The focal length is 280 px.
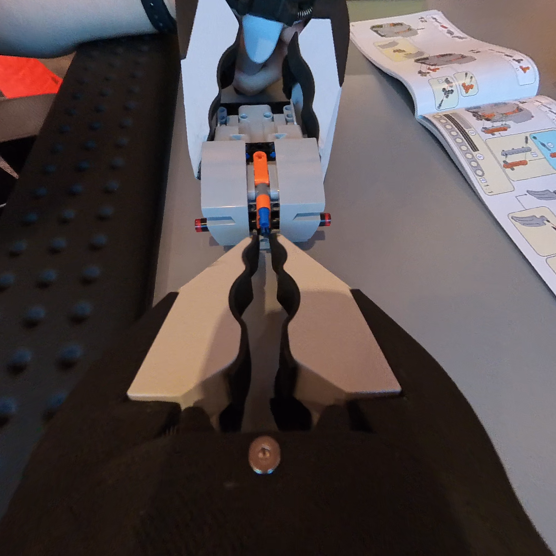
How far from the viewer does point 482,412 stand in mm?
149

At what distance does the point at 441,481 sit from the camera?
0.050m

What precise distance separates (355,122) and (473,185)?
0.110 meters

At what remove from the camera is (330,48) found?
16.9 cm

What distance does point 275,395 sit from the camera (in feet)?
0.490

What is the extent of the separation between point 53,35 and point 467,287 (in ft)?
1.380

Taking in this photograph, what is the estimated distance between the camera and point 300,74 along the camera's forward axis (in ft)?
0.573

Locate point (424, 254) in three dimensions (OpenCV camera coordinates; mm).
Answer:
(97, -17, 188)

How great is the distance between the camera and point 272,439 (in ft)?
0.179

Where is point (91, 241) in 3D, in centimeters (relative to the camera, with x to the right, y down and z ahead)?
(-11.1, -2.2, 15.9)

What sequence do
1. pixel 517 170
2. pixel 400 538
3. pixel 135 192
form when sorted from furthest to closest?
pixel 517 170
pixel 135 192
pixel 400 538

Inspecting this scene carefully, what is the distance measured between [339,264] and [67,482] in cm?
16.0

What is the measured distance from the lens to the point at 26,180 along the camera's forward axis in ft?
0.585

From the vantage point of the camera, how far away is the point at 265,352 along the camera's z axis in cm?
15.8

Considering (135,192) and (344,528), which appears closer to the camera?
(344,528)

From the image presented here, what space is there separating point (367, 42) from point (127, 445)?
0.404 meters

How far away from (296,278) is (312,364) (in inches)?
1.45

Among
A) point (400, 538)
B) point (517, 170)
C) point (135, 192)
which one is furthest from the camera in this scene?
point (517, 170)

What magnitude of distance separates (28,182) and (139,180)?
0.242ft

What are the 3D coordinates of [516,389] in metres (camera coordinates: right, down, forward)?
(0.125, 0.058, 0.155)

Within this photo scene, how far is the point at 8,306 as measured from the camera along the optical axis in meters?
0.142

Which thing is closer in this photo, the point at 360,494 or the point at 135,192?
the point at 360,494
